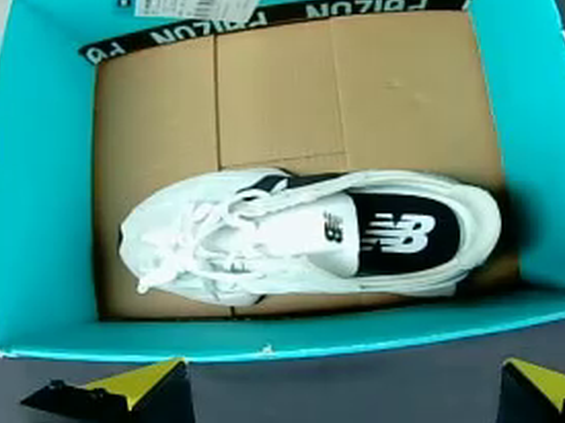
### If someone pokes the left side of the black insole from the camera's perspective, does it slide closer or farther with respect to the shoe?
Farther

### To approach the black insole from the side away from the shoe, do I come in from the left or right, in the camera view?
Right

